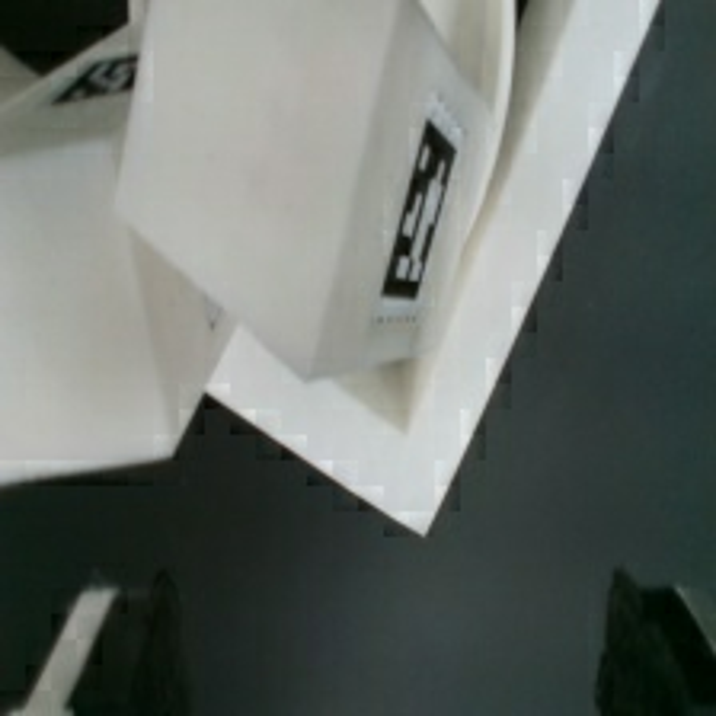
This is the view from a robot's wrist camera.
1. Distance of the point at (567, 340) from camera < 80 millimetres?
Nope
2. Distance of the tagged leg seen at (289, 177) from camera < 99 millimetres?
Yep
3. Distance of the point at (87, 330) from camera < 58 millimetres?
Nope
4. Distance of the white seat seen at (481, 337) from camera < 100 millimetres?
Nope
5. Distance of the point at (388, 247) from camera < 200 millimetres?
Yep
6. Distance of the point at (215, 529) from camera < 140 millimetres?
Nope
